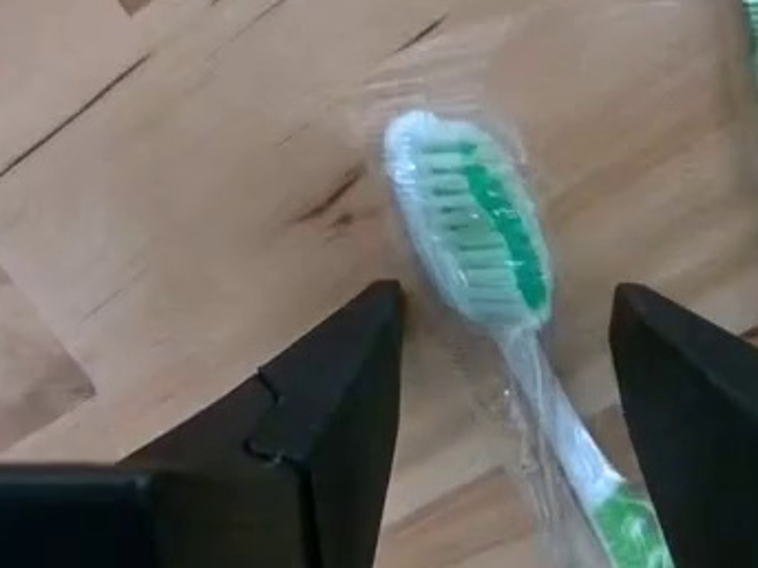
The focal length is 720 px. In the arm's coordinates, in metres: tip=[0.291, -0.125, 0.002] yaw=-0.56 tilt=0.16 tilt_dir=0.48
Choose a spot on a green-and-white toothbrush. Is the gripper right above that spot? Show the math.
Green-and-white toothbrush: pixel (478, 237)
Spot straight below the gripper: (503, 322)
Offset right in the image: about -0.004 m
Offset up in the image: about 0.013 m
Image right, in the arm's axes = (cos(yaw), sin(yaw)) = (cos(-0.56), sin(-0.56)) = (0.847, -0.531)
Image up, in the arm's axes = (-sin(yaw), cos(yaw)) = (0.531, 0.847)
Move = offset right * image right + offset up * image up = -0.004 * (0.847, -0.531) + 0.013 * (0.531, 0.847) = (0.004, 0.013) m
Target = tip + move = (0.291, -0.125) + (0.004, 0.013) = (0.295, -0.112) m
Distance to move = sqrt(0.004^2 + 0.013^2) = 0.014 m
Lined up (within 0.02 m)? 0.014 < 0.02, so yes
